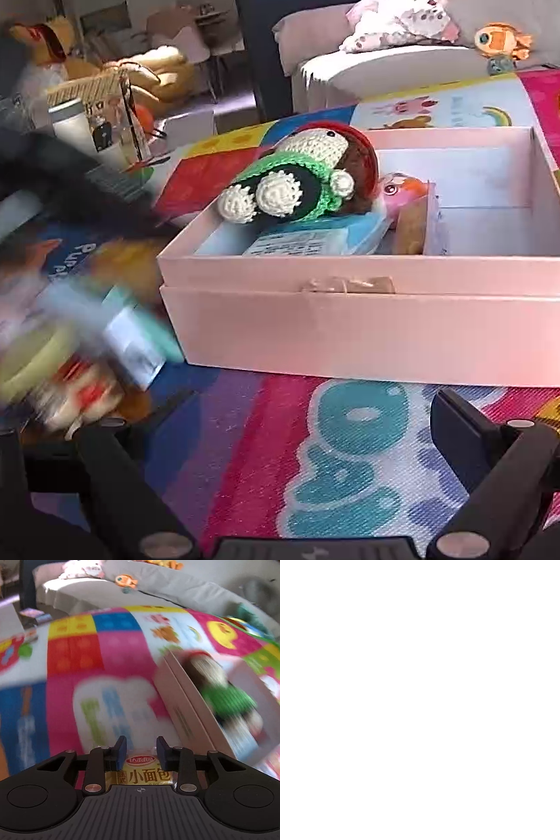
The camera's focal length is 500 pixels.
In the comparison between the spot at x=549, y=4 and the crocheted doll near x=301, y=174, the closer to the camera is the crocheted doll near x=301, y=174.
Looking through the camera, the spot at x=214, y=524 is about 7 inches away.
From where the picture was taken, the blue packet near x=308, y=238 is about 11 inches away.
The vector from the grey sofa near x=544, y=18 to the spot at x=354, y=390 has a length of 59 inches.
